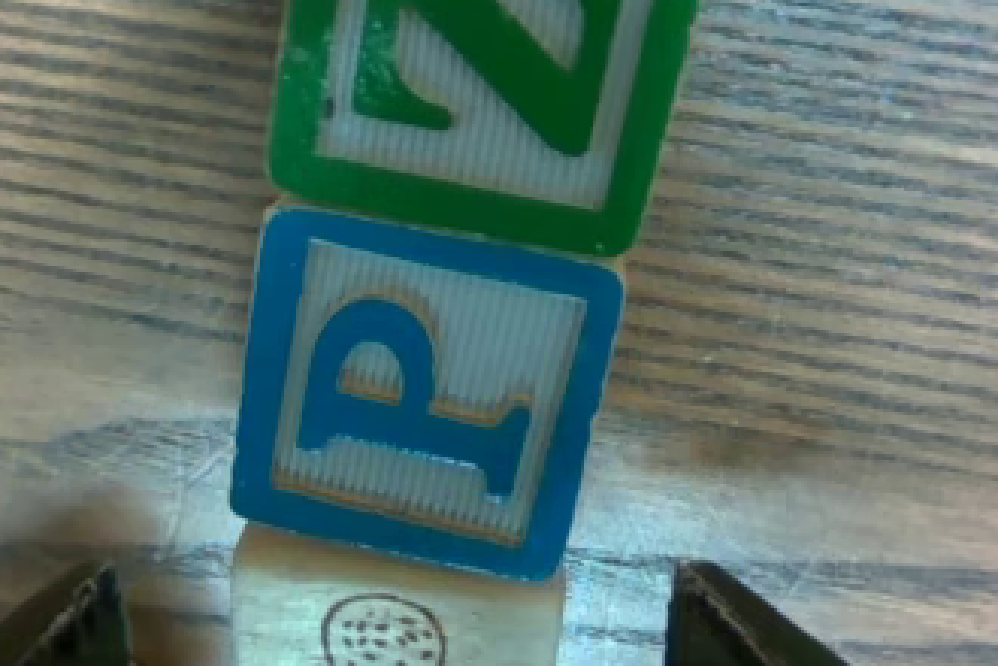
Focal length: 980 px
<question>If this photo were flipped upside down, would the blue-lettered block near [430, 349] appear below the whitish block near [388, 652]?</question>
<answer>yes</answer>
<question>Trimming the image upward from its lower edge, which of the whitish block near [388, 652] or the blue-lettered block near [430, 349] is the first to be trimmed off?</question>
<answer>the whitish block</answer>
